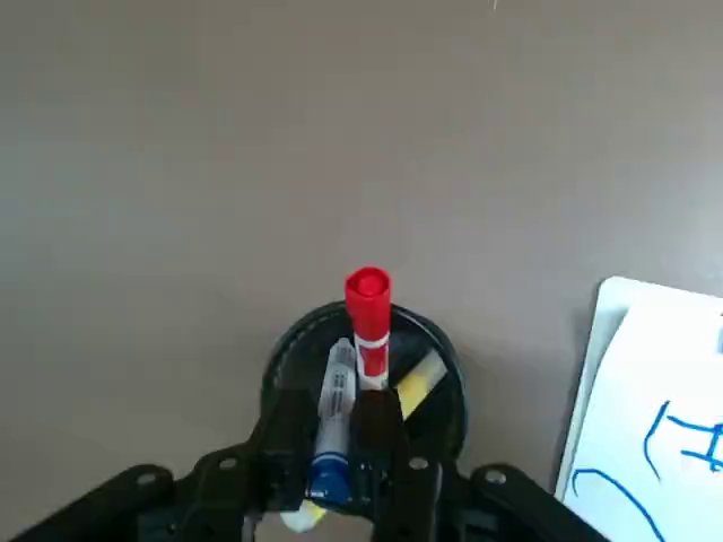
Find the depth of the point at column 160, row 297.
31.7 cm
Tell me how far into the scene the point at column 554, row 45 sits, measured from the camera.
27.3 cm
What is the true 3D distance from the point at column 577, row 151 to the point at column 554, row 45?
7.1 cm
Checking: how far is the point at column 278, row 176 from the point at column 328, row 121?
5.1 cm
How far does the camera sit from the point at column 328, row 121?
30.2 cm
